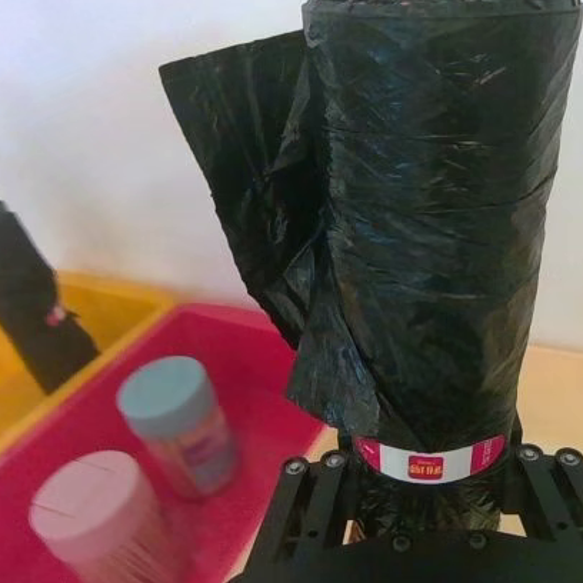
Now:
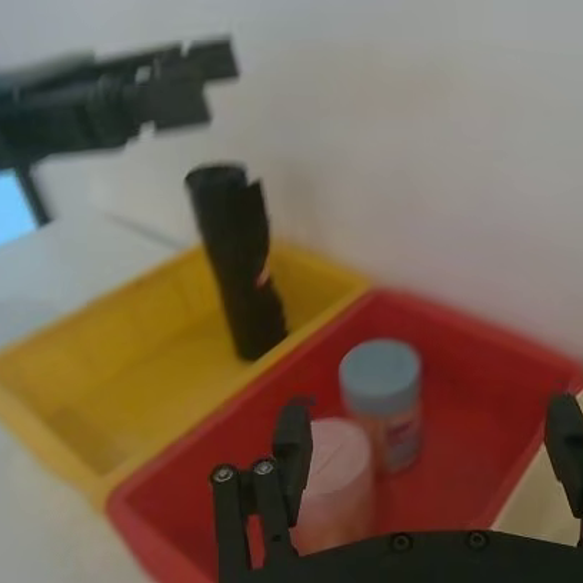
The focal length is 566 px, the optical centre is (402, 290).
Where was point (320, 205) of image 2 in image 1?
[114, 227]
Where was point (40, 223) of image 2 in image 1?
out of view
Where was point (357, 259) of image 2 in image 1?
[165, 277]
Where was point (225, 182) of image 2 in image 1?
out of view
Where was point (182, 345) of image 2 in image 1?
out of view
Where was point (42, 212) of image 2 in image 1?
out of view
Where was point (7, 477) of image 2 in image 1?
out of view
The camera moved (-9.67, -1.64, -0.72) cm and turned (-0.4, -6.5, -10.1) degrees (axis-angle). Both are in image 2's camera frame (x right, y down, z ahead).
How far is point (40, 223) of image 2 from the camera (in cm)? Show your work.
Same point in image 1: out of view, so can't triangulate
Estimated depth ≈ 86.0 cm
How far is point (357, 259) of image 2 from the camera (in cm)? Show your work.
Same point in image 1: (165, 277)
Lens distortion: small
Corrected for the turn = (165, 277) rotated by (0.4, 6.5, 10.1) degrees = (243, 239)
Disparity in x = 243 − 357 = -114 px
Pixels from centre = 243 − 402 = -159 px
Depth = (focal length × move right − pixels from centre × move ahead) ÷ disparity = (566 × (-9.67) − (-159) × (-0.72)) ÷ (-114) = (-5473.22 − 114.48) ÷ (-114) = -5587.7 ÷ (-114) = 49.0 cm
